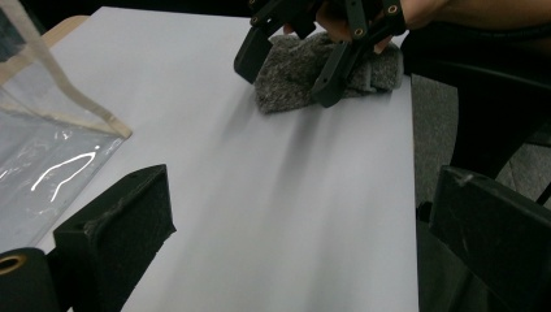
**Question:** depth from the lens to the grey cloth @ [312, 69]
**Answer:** Depth: 29.8 cm.

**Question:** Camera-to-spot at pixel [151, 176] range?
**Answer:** It's about 8.1 cm away.

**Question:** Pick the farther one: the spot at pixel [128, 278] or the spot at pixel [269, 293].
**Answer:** The spot at pixel [269, 293] is the more distant one.

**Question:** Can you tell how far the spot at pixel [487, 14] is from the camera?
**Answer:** 25.1 cm, roughly.

